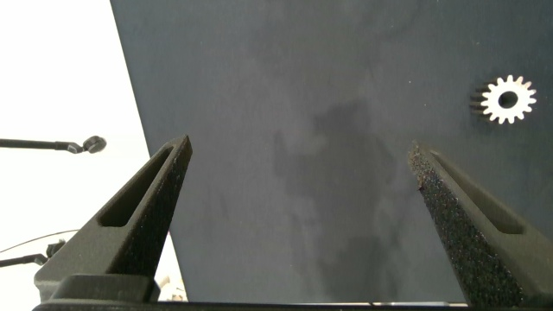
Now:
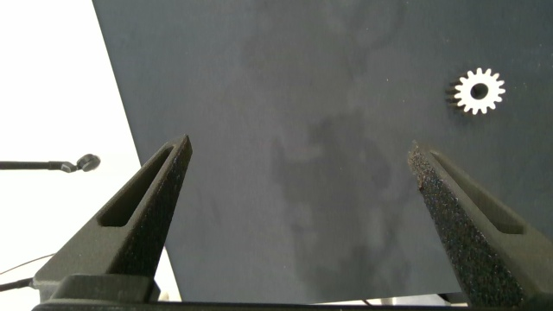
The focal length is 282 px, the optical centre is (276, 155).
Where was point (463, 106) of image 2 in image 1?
[489, 114]
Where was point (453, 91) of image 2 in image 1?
[479, 97]
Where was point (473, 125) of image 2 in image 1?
[497, 134]
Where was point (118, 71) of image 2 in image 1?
[130, 58]
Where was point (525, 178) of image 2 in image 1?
[548, 192]
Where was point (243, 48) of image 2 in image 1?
[260, 41]
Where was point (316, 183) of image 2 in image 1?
[328, 184]
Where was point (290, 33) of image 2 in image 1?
[310, 27]
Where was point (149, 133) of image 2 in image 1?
[159, 123]
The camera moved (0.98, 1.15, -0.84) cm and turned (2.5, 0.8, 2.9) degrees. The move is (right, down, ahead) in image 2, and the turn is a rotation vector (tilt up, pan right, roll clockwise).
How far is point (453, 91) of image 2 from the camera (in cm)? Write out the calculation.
Match in image 1: (479, 97)
Lens distortion: small
Without the rotation = (479, 97) rotated by (-2.5, -0.8, -2.9) degrees = (469, 100)
Shift in x = 469 - 453 = 16 px
Pixels from centre = 469 - 276 = 193 px
Depth = (focal length × move right - pixels from centre × move ahead) / shift = (282 × 0.98 - 193 × (-0.84)) / 16 = (276.36 - (-162.12)) / 16 = 438.48 / 16 = 27.4 cm
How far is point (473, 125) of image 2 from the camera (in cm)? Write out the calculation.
Match in image 1: (497, 134)
Lens distortion: small
Without the rotation = (497, 134) rotated by (-2.5, -0.8, -2.9) degrees = (489, 136)
Shift in x = 489 - 473 = 16 px
Pixels from centre = 489 - 276 = 213 px
Depth = (focal length × move right - pixels from centre × move ahead) / shift = (282 × 0.98 - 213 × (-0.84)) / 16 = (276.36 - (-178.92)) / 16 = 455.28 / 16 = 28.5 cm
